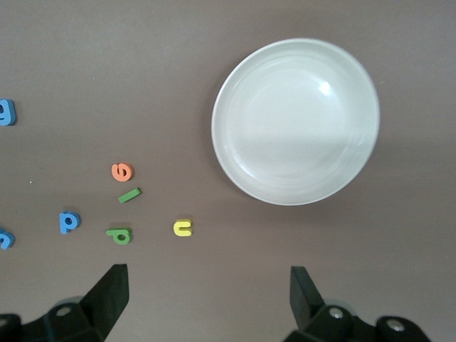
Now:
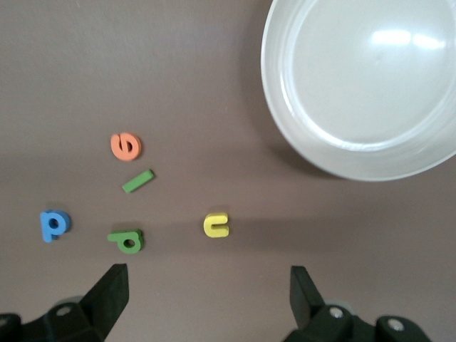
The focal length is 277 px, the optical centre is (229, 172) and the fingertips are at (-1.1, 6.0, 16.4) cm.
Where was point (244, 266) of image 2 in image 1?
[201, 256]
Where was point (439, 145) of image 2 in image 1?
[331, 183]
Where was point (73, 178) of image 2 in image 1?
[84, 190]
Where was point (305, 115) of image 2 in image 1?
[241, 160]
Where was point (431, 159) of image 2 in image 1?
[324, 192]
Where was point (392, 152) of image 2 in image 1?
[301, 185]
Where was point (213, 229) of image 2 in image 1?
[180, 230]
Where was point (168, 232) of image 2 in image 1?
[149, 231]
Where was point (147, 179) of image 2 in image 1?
[135, 194]
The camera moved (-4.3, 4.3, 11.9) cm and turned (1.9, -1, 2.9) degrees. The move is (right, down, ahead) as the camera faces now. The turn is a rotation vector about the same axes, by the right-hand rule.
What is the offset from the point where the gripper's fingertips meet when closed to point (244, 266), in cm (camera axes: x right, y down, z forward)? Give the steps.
Match in image 1: (201, 256)
Lens distortion: small
With the camera's turn undone = (201, 256) rotated by (-1.9, 1, -2.9) degrees = (210, 267)
Disparity in x = 210 - 244 = -34 px
Pixels from centre = 210 - 229 = -19 px
Depth = (focal length * move right - pixels from centre * move ahead) / disparity = (277 * (-4.3) - (-19) * 11.9) / (-34) = (-1191.1 - (-226.1)) / (-34) = -965 / (-34) = 28.4 cm
Right of the camera = (x - centre x) * depth / focal length = (244 - 229) * 28.4 / 277 = 1.5 cm
Down from the camera = (y - centre y) * depth / focal length = (266 - 172) * 28.4 / 277 = 9.6 cm
Offset = (right, down, depth) - fingertips = (1.5, 9.6, 28.4) - (-1.1, 6.0, 16.4) = (2.6, 3.6, 12.0) cm
Between the fingers? no
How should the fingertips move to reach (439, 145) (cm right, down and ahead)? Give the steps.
Match in image 1: (331, 183)
Lens distortion: small
With the camera's turn undone = (331, 183) rotated by (-1.9, 1, -2.9) degrees = (337, 187)
Disparity in x = 337 - 439 = -102 px
Pixels from centre = 337 - 229 = 108 px
Depth = (focal length * move right - pixels from centre * move ahead) / disparity = (277 * (-4.3) - 108 * 11.9) / (-102) = (-1191.1 - 1285.2) / (-102) = -2476.3 / (-102) = 24.3 cm
Right of the camera: about 18.6 cm
Down from the camera: about -2.4 cm
Offset = (right, down, depth) - fingertips = (18.6, -2.4, 24.3) - (-1.1, 6.0, 16.4) = (19.7, -8.4, 7.9) cm
Between the fingers? no
